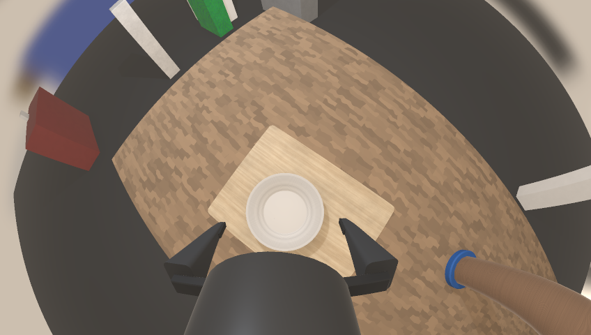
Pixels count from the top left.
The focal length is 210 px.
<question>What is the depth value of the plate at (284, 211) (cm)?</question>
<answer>40</answer>
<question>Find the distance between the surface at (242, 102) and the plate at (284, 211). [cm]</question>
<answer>27</answer>
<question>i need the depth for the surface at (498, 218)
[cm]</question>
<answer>36</answer>
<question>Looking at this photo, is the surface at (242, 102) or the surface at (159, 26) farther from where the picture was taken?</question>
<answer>surface at (159, 26)</answer>
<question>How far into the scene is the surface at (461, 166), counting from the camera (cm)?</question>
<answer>40</answer>
